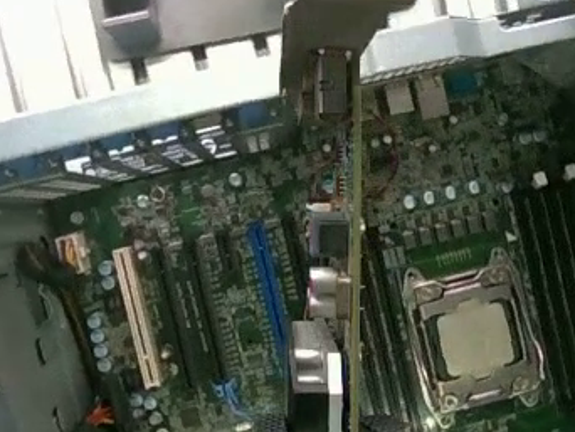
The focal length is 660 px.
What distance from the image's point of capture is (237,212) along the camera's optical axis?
16.16 inches

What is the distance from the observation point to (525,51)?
0.946ft

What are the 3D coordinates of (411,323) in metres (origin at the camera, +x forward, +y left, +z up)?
(0.409, -0.077, -0.067)

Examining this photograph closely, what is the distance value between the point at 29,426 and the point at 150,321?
0.105m

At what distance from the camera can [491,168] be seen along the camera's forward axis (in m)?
0.414

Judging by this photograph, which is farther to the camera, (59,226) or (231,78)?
(59,226)

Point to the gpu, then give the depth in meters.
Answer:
(330,397), 0.133 meters

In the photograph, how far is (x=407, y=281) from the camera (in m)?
0.411

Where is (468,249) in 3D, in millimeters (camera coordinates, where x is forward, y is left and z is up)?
(412, -113, -21)

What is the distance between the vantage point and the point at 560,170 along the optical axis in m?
0.404

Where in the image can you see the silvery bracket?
(338, 4)

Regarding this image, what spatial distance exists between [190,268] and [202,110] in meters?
0.168

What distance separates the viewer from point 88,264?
0.402m

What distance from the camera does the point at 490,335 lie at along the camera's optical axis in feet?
1.332

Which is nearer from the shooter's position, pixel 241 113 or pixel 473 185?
pixel 241 113

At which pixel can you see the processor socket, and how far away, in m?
(476,343), 0.406 m

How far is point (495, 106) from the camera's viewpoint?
0.414 meters

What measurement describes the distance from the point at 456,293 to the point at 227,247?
144 mm

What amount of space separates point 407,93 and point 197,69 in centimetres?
13.9
